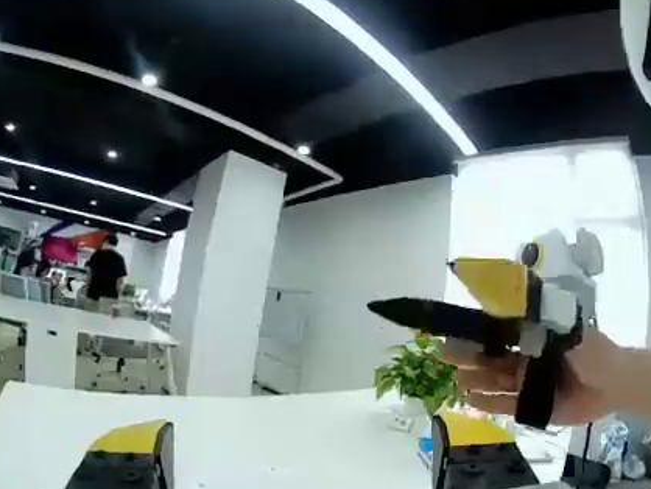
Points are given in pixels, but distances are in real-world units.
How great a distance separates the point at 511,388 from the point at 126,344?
349.6 cm

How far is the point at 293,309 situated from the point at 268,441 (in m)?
2.84

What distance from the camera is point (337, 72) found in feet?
7.31

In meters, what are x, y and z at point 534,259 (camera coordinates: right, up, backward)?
(0.160, -0.008, -0.214)

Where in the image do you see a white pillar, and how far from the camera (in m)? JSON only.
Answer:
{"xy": [226, 276], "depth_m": 2.866}

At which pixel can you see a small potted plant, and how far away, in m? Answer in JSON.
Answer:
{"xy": [416, 374], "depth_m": 1.060}

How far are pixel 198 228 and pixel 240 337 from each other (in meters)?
1.12

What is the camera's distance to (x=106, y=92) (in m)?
2.35

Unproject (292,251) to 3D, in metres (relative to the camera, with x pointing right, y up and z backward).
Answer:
(-0.413, -0.087, -4.063)

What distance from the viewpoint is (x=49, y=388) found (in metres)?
0.68

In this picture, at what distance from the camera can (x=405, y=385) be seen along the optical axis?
1.12m

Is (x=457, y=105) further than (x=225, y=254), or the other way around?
(x=225, y=254)

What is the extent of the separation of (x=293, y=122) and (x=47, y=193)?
5.15 meters

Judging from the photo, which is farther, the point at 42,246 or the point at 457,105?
the point at 42,246

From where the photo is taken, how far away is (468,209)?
8.868 ft

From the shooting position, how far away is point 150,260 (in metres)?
5.80

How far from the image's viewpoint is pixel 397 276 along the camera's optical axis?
9.752 feet

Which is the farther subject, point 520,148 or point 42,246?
point 42,246

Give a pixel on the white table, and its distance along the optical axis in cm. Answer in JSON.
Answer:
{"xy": [206, 463], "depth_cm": 59.5}

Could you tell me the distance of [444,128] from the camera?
7.198 feet
